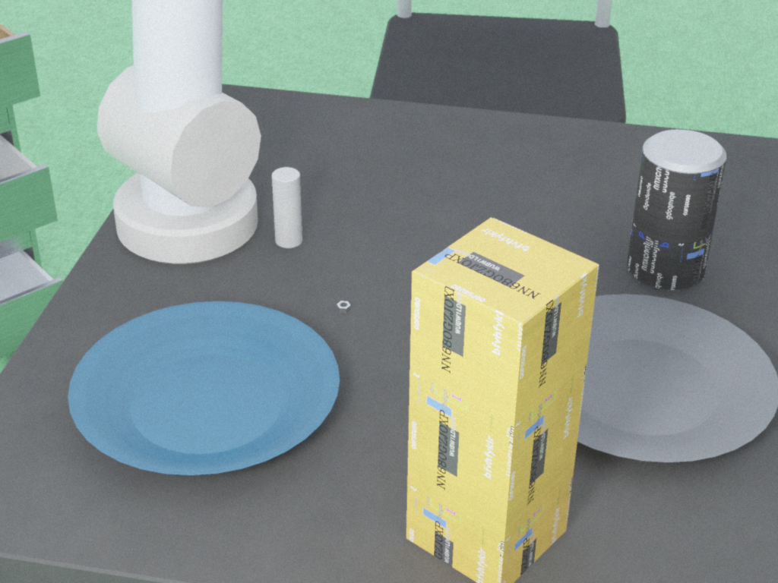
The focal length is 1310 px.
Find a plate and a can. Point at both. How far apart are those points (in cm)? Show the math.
Plate: at (203, 388), depth ≈ 98.4 cm
Can: at (675, 209), depth ≈ 104.5 cm
Gap in the image plane ≈ 39.3 cm
Depth gap = 104.5 - 98.4 = 6.1 cm
Total distance = √(gap in the image plane² + depth gap²) = √(39.3² + 6.1²) = 39.8 cm
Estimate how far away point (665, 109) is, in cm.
319.6
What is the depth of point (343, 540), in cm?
86.6
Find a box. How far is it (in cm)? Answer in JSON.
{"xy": [495, 398], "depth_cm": 74.2}
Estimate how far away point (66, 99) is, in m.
3.218
